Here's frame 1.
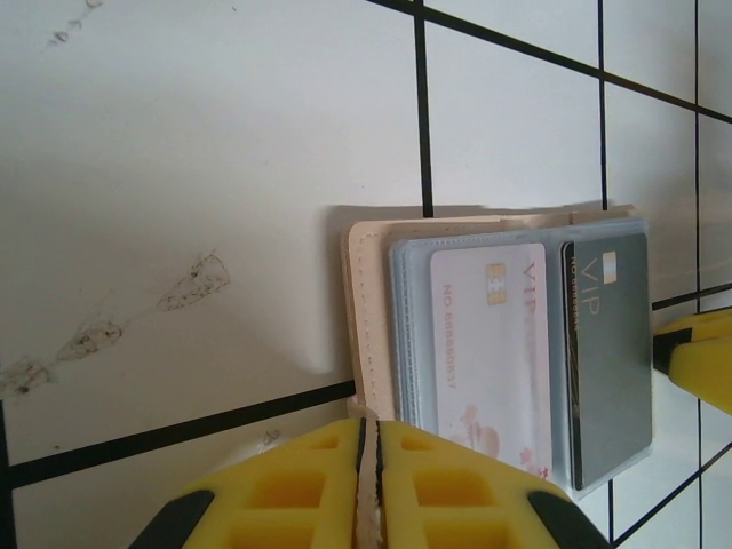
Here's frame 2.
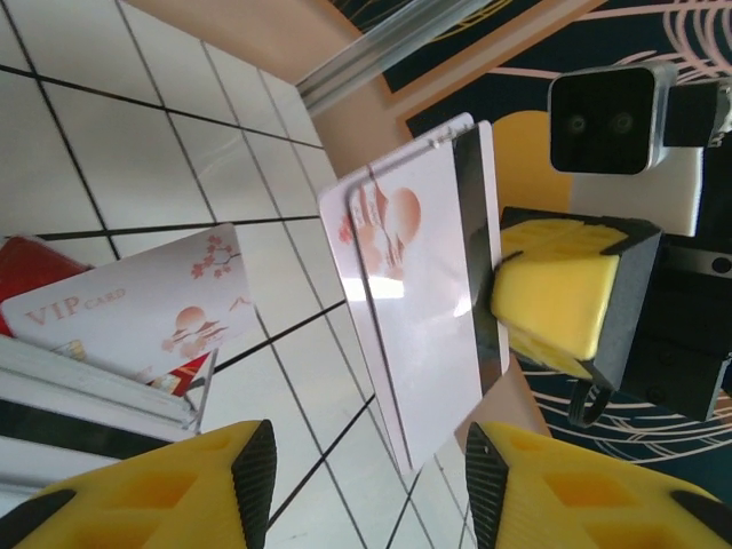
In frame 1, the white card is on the right.
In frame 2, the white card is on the left.
